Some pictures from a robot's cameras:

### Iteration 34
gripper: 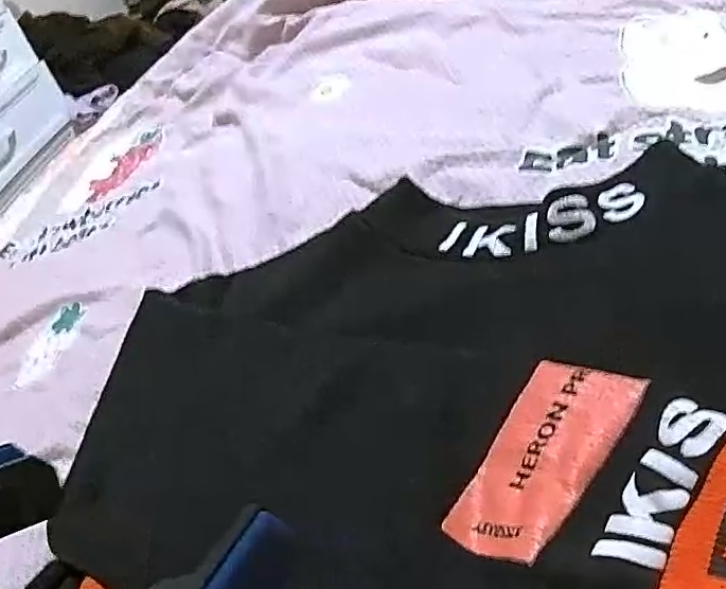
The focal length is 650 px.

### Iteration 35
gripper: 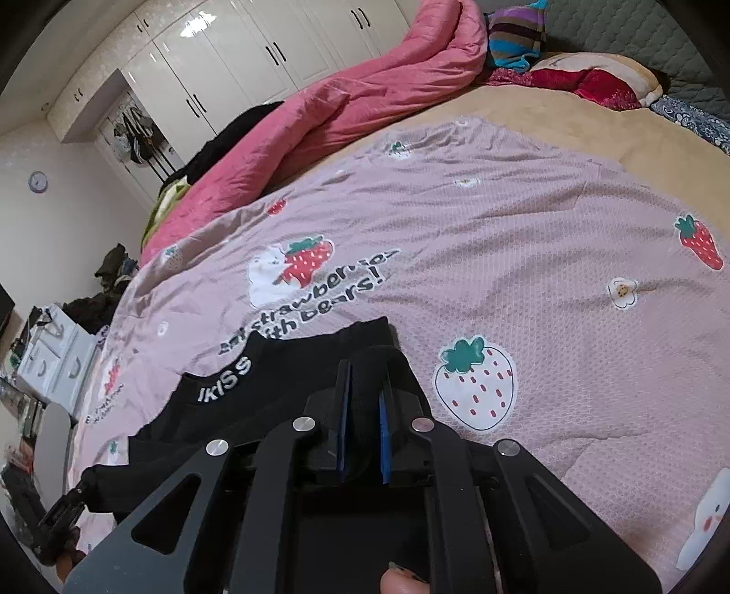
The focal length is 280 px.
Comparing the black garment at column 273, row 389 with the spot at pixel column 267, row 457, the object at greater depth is the black garment at column 273, row 389.
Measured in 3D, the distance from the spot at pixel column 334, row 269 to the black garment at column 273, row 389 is 152 millimetres.
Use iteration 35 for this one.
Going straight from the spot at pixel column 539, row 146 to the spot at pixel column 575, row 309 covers 309 millimetres.
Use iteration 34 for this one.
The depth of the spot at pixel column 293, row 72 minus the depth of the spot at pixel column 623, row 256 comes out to 324 millimetres.
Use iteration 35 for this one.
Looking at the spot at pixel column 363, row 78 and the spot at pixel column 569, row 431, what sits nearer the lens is the spot at pixel column 569, row 431.
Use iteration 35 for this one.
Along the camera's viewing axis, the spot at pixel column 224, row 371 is 277 millimetres out.
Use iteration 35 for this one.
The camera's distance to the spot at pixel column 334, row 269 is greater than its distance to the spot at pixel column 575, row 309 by 154 millimetres.
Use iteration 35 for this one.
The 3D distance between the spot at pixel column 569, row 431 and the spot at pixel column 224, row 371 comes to 320 millimetres.
